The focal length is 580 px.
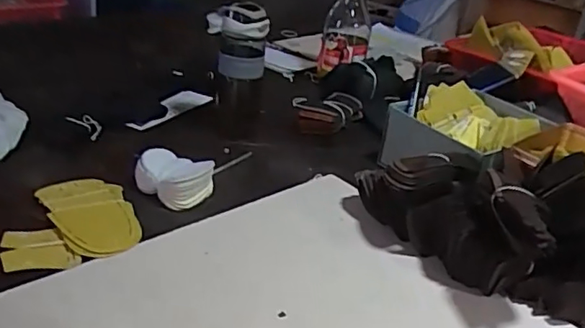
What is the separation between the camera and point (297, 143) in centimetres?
108.4

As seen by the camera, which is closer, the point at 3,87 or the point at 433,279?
the point at 433,279

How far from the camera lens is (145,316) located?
0.636 metres

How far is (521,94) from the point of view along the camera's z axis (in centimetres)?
118.4

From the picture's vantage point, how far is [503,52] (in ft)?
4.117

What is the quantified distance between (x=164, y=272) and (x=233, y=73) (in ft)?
1.400

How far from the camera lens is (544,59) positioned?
3.838 ft

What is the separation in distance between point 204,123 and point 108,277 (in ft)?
1.649

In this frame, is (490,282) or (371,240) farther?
(371,240)

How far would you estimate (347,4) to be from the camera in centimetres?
128.0

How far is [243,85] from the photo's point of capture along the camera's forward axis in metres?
1.236

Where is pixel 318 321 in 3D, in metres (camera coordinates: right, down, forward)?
(0.029, 0.174, 0.639)

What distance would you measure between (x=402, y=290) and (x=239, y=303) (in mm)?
195

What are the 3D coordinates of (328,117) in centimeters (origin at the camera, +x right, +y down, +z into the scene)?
(6.8, -8.9, 110.4)

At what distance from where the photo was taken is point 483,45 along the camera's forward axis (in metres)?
1.293

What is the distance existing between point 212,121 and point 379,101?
38.0cm

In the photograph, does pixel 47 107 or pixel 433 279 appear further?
pixel 47 107

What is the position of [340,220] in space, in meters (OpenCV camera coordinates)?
(0.068, 0.080, 0.817)

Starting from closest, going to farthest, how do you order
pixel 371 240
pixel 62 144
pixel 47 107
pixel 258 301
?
pixel 258 301
pixel 371 240
pixel 62 144
pixel 47 107

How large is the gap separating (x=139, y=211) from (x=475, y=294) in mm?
455

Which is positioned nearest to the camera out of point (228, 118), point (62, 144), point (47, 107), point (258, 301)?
point (258, 301)

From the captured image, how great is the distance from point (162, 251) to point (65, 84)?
577 millimetres

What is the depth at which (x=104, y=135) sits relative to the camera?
1.011 metres
